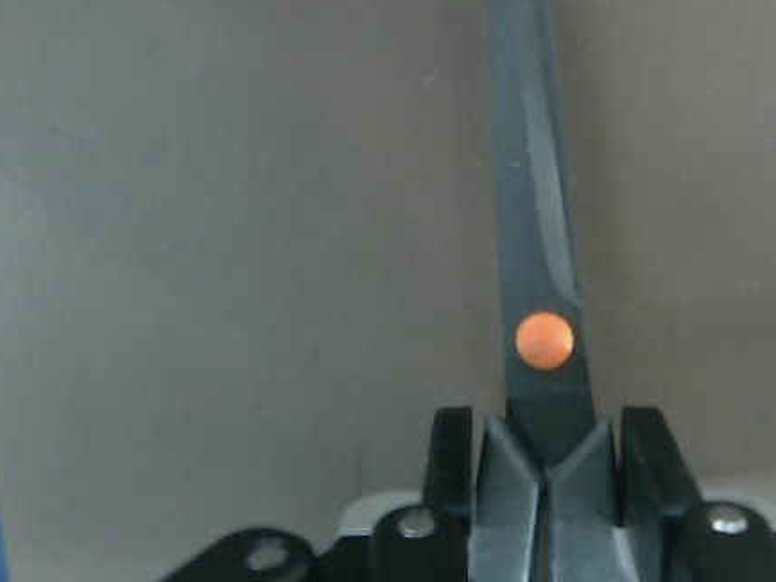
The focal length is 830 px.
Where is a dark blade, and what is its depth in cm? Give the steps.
Location: (551, 403)
Endpoints: (495, 164), (563, 157)
Span in pixels = sqrt((563 - 495)**2 + (164 - 157)**2) = 68 px
Real span ~ 1.1 cm
Depth = focal length * real span / span in pixels = 830 * 1.1 / 68 = 13.4 cm
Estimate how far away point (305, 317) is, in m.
0.15
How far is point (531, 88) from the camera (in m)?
0.14
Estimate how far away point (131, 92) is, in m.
0.15
